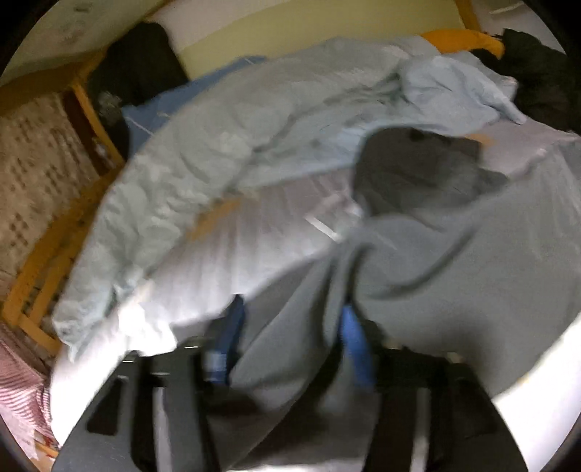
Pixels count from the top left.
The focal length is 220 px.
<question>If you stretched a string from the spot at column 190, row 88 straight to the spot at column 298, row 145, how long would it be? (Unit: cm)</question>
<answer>The vector from the spot at column 190, row 88 to the spot at column 298, row 145 has a length of 60.8 centimetres.</answer>
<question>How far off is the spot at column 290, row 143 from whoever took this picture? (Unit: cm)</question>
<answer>The estimated depth of the spot at column 290, row 143 from the camera is 47.2 centimetres.</answer>
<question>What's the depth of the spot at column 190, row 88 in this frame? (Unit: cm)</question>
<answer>The camera's distance to the spot at column 190, row 88 comes out to 66.7 centimetres.</answer>
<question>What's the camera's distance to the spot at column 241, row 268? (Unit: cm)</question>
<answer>The spot at column 241, row 268 has a depth from the camera of 30.1 centimetres.</answer>
